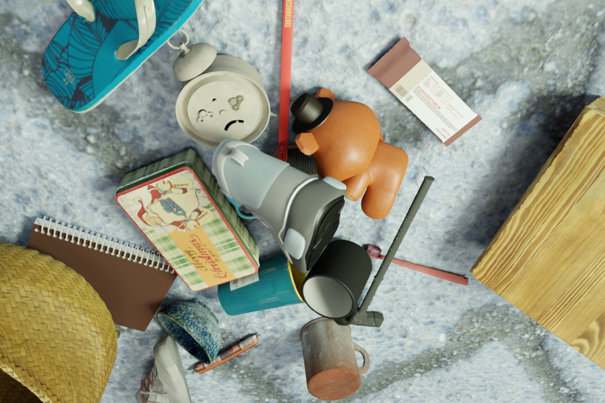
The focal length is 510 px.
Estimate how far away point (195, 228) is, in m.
0.670
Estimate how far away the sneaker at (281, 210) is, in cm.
63.7
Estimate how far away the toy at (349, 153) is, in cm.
60.9
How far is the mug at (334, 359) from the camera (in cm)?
85.9
